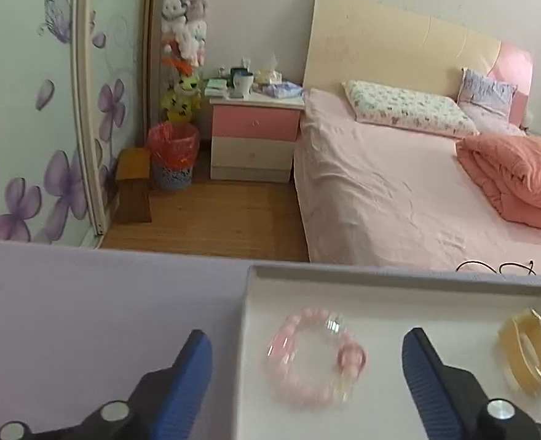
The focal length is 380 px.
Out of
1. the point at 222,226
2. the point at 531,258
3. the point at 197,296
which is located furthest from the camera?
the point at 222,226

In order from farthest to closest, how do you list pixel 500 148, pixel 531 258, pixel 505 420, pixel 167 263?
pixel 500 148 → pixel 531 258 → pixel 167 263 → pixel 505 420

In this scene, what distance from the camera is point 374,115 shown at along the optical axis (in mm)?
1670

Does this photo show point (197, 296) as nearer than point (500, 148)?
Yes

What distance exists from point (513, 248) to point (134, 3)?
1.916 metres

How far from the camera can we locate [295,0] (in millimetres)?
1819

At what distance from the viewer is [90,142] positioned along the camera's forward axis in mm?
1306

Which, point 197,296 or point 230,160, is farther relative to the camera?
point 230,160

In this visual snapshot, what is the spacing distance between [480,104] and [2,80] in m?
2.283

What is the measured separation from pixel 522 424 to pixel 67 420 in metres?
0.269

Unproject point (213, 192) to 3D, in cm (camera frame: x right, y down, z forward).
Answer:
(-29.2, -14.1, 190.2)

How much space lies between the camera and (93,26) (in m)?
1.173

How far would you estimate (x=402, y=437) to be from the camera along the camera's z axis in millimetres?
223

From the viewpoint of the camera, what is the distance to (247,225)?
1692 millimetres

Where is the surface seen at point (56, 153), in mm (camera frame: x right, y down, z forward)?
(-718, -229, 1103)

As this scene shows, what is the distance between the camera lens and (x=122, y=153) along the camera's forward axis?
1.715m

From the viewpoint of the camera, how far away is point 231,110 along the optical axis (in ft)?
5.923

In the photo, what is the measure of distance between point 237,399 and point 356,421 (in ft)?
0.285

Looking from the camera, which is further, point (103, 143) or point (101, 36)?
point (103, 143)

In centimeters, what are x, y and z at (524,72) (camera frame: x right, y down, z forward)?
(162.2, -100.9, 192.8)

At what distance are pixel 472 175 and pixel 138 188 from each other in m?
1.406

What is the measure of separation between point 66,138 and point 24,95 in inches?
12.43

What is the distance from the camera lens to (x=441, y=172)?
1374 mm
